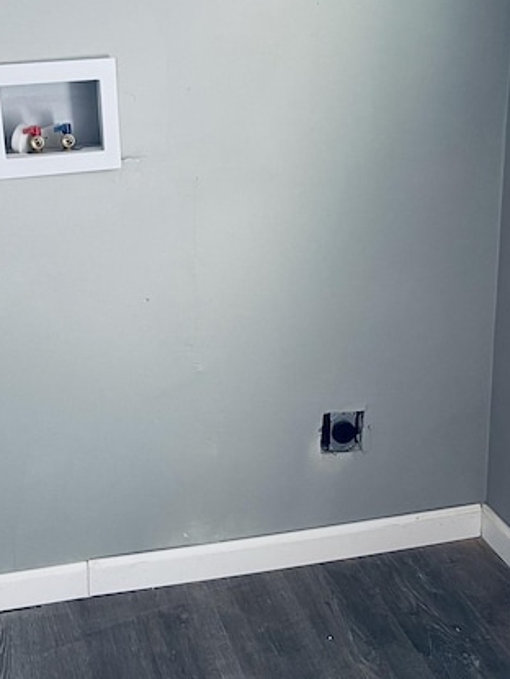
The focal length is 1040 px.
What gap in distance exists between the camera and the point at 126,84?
2.20 meters

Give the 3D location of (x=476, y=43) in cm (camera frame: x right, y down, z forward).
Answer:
(52, -70, 242)

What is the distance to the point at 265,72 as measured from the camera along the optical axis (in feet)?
7.51

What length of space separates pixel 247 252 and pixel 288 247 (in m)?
0.10

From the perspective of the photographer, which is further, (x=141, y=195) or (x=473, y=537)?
(x=473, y=537)

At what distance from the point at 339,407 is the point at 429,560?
476 millimetres

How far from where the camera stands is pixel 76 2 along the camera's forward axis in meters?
2.10

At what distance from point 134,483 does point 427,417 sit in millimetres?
769

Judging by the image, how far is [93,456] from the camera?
247cm

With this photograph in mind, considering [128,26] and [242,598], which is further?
[242,598]

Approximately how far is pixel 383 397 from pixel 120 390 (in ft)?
2.22

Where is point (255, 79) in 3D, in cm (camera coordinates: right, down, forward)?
(0, -58, 229)

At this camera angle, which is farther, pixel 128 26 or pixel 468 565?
pixel 468 565

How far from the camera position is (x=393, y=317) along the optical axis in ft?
8.52

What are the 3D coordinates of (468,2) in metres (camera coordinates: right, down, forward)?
(0.50, -0.78, 2.38)

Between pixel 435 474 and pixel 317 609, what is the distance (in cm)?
48

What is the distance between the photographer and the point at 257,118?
2.32 m

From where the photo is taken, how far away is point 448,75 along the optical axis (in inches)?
95.5

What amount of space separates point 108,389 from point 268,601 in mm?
653

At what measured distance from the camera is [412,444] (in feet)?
8.99

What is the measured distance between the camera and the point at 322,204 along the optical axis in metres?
2.44
